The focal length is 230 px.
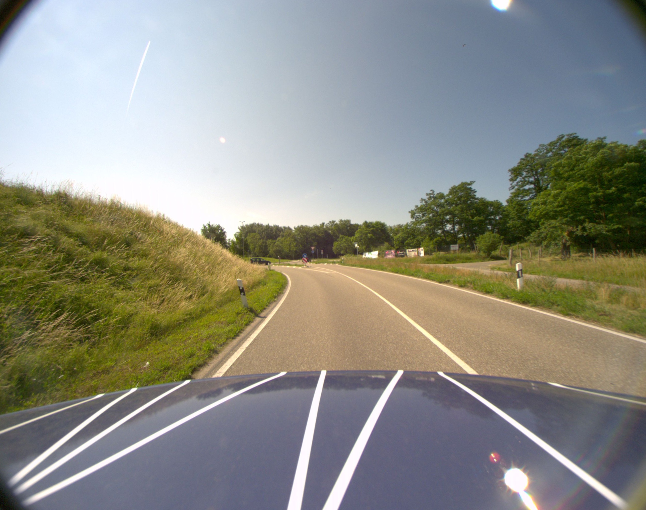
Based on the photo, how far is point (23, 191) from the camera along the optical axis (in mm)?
7675

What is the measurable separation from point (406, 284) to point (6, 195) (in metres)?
14.9

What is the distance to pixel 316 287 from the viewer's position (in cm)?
1183

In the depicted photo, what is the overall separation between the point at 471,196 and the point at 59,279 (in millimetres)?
74097

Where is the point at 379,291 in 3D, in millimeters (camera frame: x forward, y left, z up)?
(9321, -2287, -1416)

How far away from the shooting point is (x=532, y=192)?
162 feet

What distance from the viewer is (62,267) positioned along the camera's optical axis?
20.0 ft

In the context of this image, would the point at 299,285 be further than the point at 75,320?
Yes

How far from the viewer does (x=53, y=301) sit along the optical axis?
176 inches

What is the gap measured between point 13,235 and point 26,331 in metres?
3.68

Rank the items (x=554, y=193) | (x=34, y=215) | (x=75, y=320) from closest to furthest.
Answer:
(x=75, y=320) < (x=34, y=215) < (x=554, y=193)

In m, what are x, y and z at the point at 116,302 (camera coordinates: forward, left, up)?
(5.35, 4.90, -1.05)

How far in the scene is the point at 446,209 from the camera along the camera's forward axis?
60731 mm

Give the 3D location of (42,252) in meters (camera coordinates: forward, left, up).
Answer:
(5.33, 6.61, 0.11)

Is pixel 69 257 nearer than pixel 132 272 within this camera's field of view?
Yes

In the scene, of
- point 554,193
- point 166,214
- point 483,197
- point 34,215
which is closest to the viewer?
point 34,215

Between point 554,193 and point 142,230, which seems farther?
point 554,193

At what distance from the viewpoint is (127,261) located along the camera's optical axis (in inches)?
328

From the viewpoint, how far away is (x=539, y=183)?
4790cm

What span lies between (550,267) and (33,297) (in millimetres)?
24914

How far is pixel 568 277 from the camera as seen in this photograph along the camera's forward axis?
12860 millimetres

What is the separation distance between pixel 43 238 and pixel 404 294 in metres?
11.1

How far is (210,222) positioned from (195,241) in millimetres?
56199
